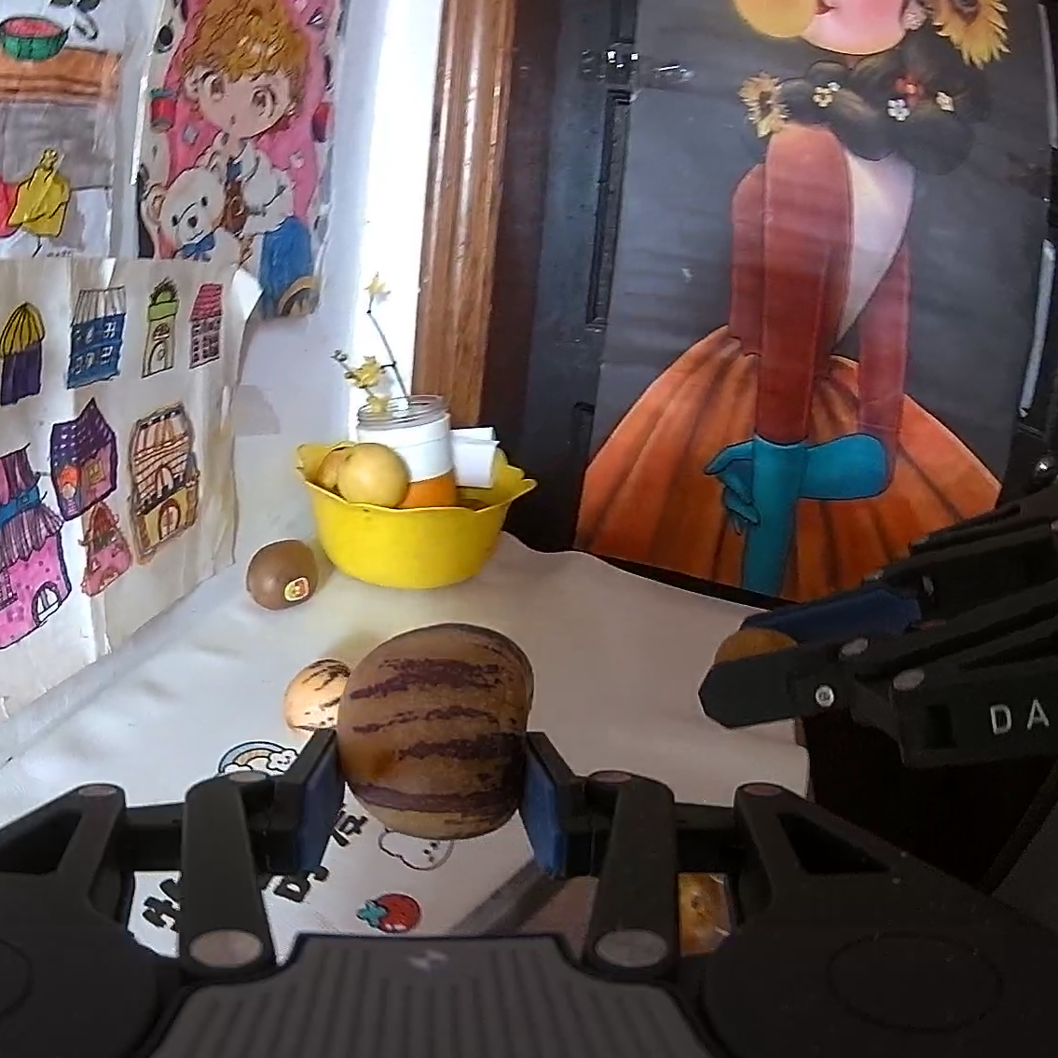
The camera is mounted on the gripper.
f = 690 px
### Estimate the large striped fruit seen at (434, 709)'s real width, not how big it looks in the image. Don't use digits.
Four centimetres.

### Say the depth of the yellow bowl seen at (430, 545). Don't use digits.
Fifty-eight centimetres.

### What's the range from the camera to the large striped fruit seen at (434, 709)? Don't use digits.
Thirteen centimetres.

